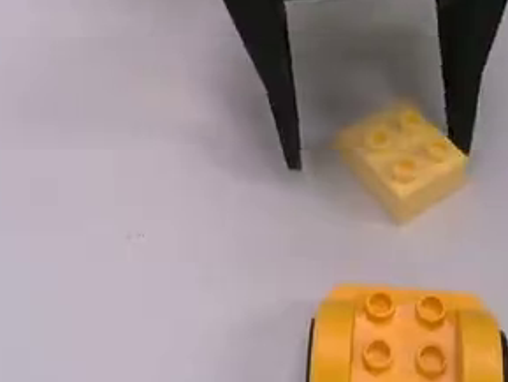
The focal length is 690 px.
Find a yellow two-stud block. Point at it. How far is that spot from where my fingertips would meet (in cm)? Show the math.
Where the fingertips would meet: at (301, 349), depth ≈ 9.5 cm
Yellow two-stud block: at (394, 150), depth ≈ 26.5 cm
Forward = object depth - fingertip depth = 26.5 - 9.5 = 17.0 cm
Right of the fingertips ≈ 3.7 cm
Down from the fingertips ≈ -1.5 cm
Distance = √(forward² + right² + down²) = √(17.0² + 3.7² + (-1.5)²) = 17.5 cm
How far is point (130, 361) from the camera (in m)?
0.236
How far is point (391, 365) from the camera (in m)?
0.202
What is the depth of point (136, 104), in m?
0.315
